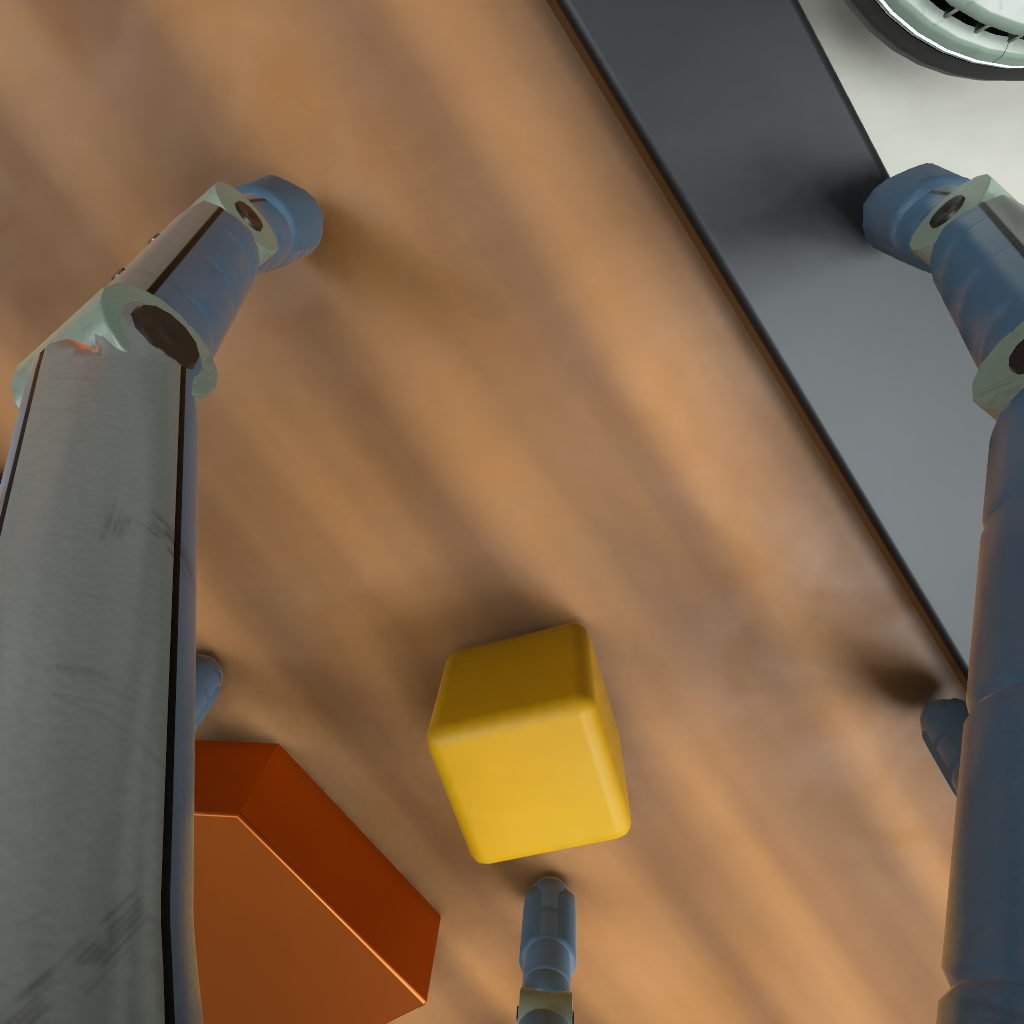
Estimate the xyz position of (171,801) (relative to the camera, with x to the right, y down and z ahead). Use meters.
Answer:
(-0.021, 0.018, 0.045)

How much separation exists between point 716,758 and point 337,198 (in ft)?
0.551

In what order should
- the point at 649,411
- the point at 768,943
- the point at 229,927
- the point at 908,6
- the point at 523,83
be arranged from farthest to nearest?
the point at 908,6 > the point at 768,943 > the point at 229,927 > the point at 649,411 > the point at 523,83

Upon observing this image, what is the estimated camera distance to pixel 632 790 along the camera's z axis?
19.9 cm

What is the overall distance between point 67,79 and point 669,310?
13.5 cm

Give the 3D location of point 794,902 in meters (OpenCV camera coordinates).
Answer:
(0.082, 0.114, 0.209)

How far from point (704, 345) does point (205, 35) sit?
12.1cm

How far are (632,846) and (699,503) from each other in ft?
0.342

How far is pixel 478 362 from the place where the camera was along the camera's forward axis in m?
0.163

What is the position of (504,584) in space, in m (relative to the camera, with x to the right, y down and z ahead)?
(-0.002, 0.018, 0.181)

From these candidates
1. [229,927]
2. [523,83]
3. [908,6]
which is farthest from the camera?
[908,6]

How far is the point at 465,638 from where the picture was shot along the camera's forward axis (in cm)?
18.6

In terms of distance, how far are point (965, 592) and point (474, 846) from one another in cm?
12.5

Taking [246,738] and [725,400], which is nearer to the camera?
[725,400]

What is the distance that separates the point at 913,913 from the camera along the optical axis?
0.208 m

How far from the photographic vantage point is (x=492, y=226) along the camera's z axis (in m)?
0.153

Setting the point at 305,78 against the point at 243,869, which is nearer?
the point at 305,78

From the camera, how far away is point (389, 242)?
156 millimetres

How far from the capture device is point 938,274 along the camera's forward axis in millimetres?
97

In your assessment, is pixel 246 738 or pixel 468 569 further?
pixel 246 738

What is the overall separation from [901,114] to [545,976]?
104.0cm

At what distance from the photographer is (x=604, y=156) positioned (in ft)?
0.485

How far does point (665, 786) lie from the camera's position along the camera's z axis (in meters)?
0.198
